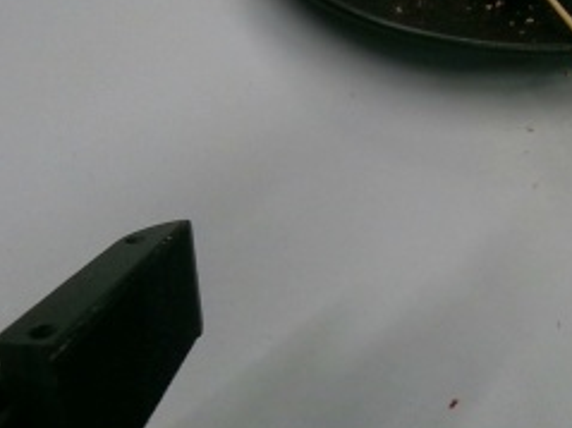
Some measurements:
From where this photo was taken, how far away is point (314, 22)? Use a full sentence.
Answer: The camera sees point (314, 22) at a depth of 20.2 cm.
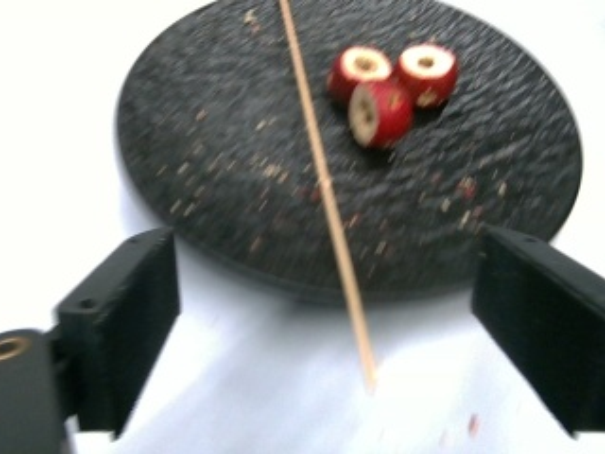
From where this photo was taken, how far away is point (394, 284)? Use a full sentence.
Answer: The camera sees point (394, 284) at a depth of 14.2 cm.
